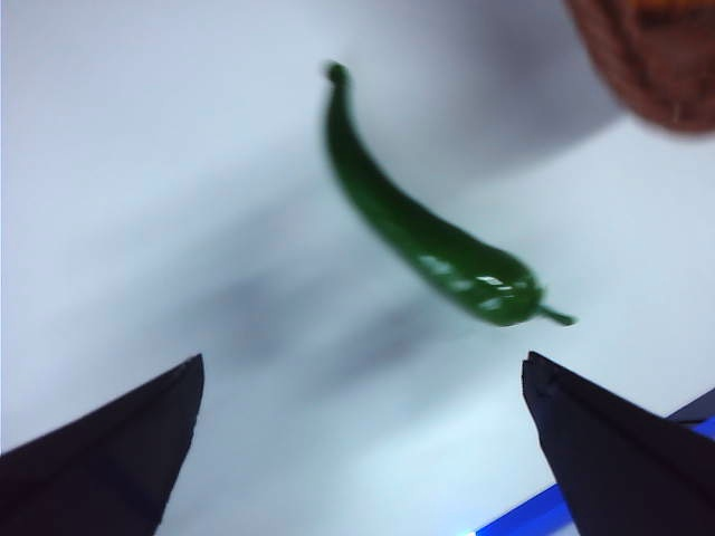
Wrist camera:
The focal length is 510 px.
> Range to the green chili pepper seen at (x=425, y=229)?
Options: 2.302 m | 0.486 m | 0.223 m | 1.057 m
0.223 m
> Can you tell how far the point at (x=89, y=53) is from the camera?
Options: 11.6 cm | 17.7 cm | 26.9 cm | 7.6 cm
26.9 cm
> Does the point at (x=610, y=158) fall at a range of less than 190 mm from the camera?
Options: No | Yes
No
